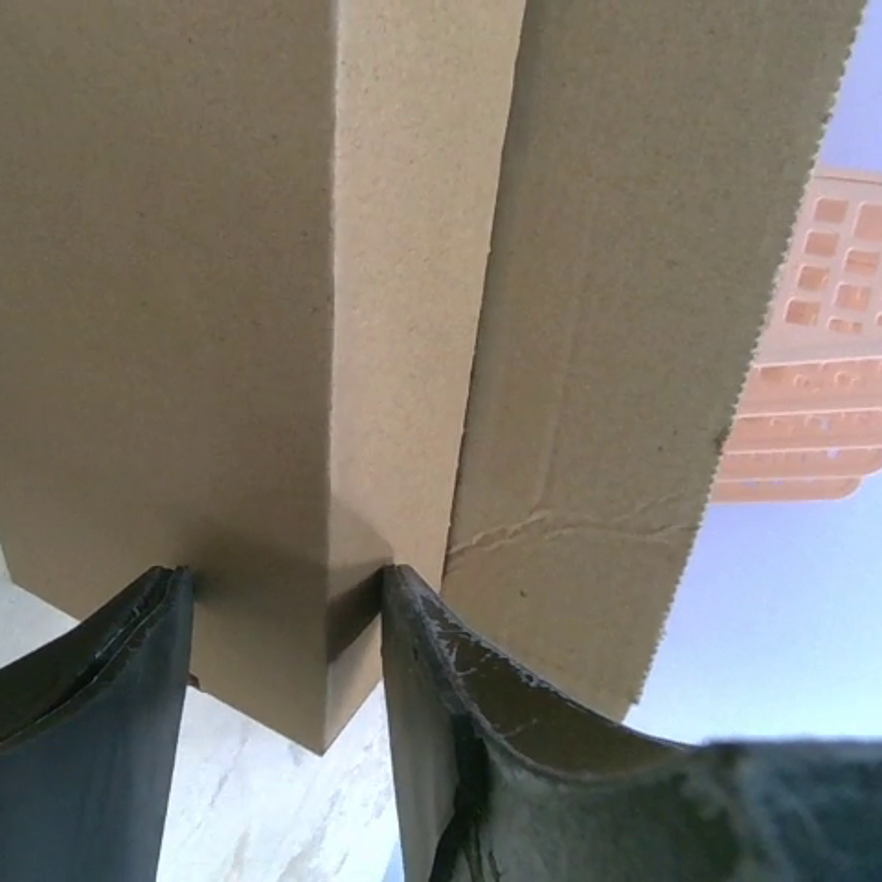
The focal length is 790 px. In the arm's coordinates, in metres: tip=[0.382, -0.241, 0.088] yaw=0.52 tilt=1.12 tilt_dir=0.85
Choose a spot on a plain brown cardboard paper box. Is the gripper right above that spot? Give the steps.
Plain brown cardboard paper box: at (671, 92)
Spot straight below the gripper: (35, 497)
Offset right in the picture: about 0.045 m
Offset up in the picture: about 0.083 m
Picture right, in the arm's axes = (cos(yaw), sin(yaw)) = (cos(0.52), sin(0.52)) = (0.868, 0.497)
Picture up, in the arm's axes = (-sin(yaw), cos(yaw)) = (-0.497, 0.868)
Move = offset right * picture right + offset up * picture up = 0.045 * (0.868, 0.497) + 0.083 * (-0.497, 0.868) = (-0.002, 0.094) m
Goal = tip + move = (0.382, -0.241) + (-0.002, 0.094) = (0.380, -0.147) m
Length of the move = sqrt((-0.002)^2 + 0.094^2) = 0.094 m
Lined up (within 0.02 m)? 0.094 >= 0.02, so no
